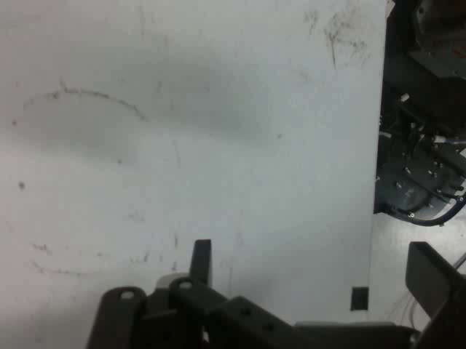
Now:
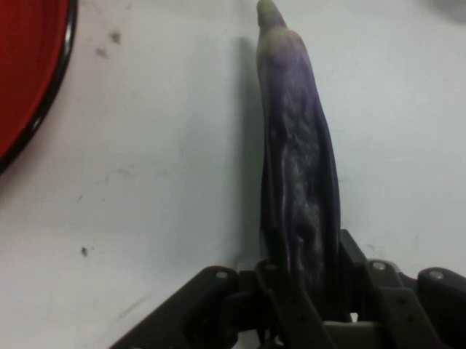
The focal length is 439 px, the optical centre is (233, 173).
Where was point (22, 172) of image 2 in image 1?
out of view
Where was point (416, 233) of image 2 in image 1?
out of view
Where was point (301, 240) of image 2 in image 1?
out of view
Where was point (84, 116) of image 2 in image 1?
out of view
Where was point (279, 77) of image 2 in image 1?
out of view
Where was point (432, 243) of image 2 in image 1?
out of view
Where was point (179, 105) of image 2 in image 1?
out of view
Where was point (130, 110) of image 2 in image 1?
out of view
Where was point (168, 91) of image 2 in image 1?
out of view
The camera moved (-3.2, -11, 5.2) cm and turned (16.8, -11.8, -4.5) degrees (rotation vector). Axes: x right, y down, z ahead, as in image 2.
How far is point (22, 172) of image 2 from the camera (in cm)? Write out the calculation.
In image 1: out of view, so can't triangulate
Depth by eye: about 23.0 cm
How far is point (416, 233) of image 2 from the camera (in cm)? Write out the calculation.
In image 1: out of view, so can't triangulate
Depth by eye: about 23.7 cm
